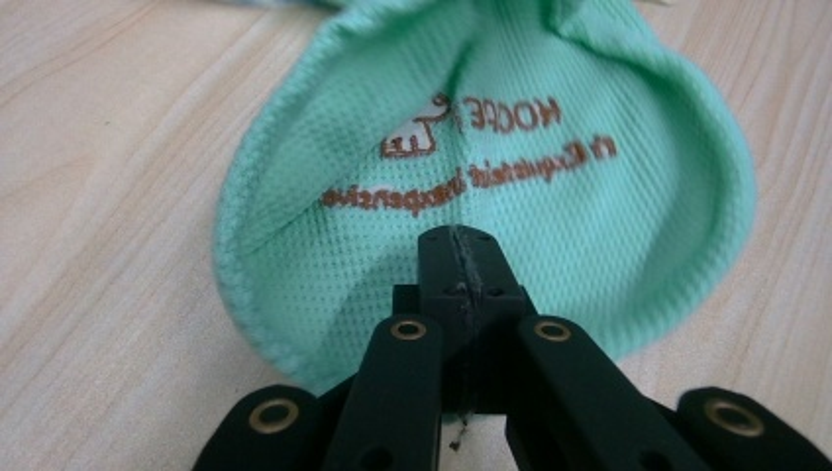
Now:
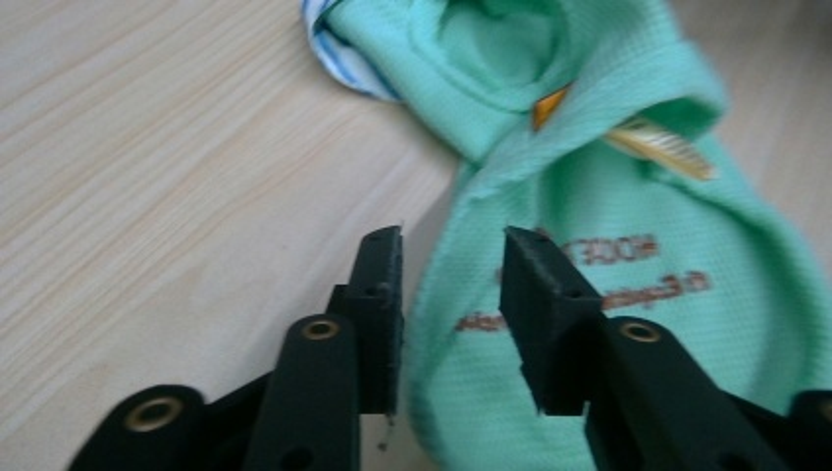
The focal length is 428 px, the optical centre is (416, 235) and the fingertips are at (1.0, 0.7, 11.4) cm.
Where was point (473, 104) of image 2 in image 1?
out of view
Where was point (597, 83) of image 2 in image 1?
out of view
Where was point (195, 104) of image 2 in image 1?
out of view
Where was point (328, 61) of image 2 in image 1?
out of view
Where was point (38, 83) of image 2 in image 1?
out of view
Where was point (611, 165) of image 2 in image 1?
[511, 14]
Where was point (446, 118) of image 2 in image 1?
out of view
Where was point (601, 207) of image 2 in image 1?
[497, 65]
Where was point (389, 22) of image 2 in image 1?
out of view
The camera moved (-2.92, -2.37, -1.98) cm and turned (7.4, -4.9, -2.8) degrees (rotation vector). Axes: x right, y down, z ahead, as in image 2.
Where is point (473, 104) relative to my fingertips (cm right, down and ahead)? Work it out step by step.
Same point in image 1: out of view, so can't triangulate
Estimated depth ≈ 16.8 cm
Right of the camera = (x - centre x) × depth / focal length = (473 - 416) × 16.8 / 428 = 2.2 cm
Down from the camera = (y - centre y) × depth / focal length = (104 - 235) × 16.8 / 428 = -5.1 cm
Offset = (right, down, depth) - fingertips = (2.2, -5.1, 16.8) - (1.0, 0.7, 11.4) = (1.2, -5.8, 5.4) cm
Would the fingertips close on that exact spot? no
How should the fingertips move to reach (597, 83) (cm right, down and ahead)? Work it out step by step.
Same point in image 1: out of view, so can't triangulate
Estimated depth ≈ 12.8 cm
Right of the camera = (x - centre x) × depth / focal length = (597 - 416) × 12.8 / 428 = 5.4 cm
Down from the camera = (y - centre y) × depth / focal length = (83 - 235) × 12.8 / 428 = -4.5 cm
Offset = (right, down, depth) - fingertips = (5.4, -4.5, 12.8) - (1.0, 0.7, 11.4) = (4.4, -5.2, 1.4) cm
Would the fingertips close on that exact spot? no
